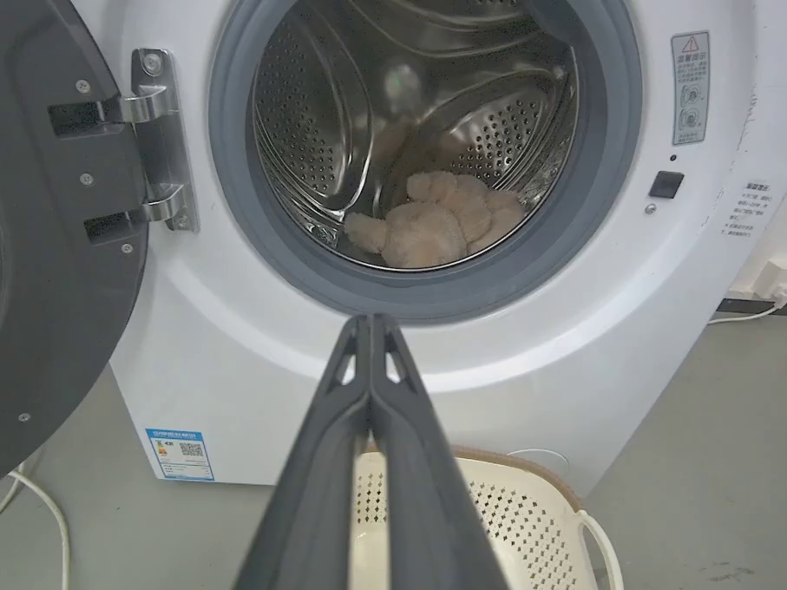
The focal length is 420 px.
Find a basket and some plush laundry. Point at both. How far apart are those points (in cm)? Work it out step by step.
Basket: pixel (527, 521), depth ≈ 52.9 cm
Plush laundry: pixel (432, 227), depth ≈ 62.3 cm
Gap across the image ≈ 40.3 cm
Depth gap = 62.3 − 52.9 = 9.4 cm
Total distance = √(gap across the image² + depth gap²) = √(40.3² + 9.4²) = 41.4 cm
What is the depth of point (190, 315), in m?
0.412
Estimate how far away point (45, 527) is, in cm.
54.2
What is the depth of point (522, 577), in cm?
52.7
